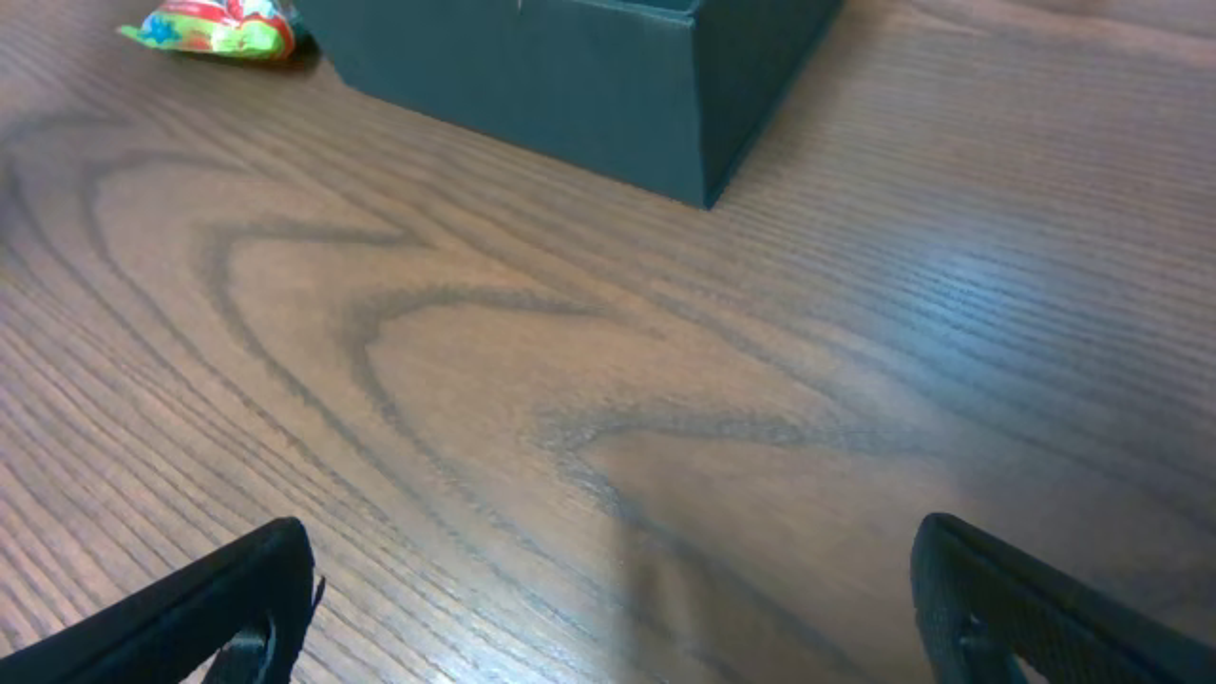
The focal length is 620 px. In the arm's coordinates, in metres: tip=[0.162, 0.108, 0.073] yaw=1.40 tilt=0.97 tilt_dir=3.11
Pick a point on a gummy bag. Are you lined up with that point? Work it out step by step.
Gummy bag: pixel (247, 29)
Spot straight below the gripper: (664, 622)
Gap right in the image ~ -0.203 m
Gap up in the image ~ 0.283 m
Image right, in the arm's axes = (cos(yaw), sin(yaw)) = (cos(1.40), sin(1.40)) = (0.170, 0.985)
Image up, in the arm's axes = (-sin(yaw), cos(yaw)) = (-0.985, 0.170)
Move = gap right * image right + gap up * image up = -0.203 * (0.170, 0.985) + 0.283 * (-0.985, 0.170) = (-0.313, -0.152) m
Goal = tip + move = (0.162, 0.108) + (-0.313, -0.152) = (-0.151, -0.044) m
Length of the move = sqrt((-0.313)**2 + (-0.152)**2) = 0.348 m
Lined up (within 0.02 m)? 0.348 >= 0.02, so no
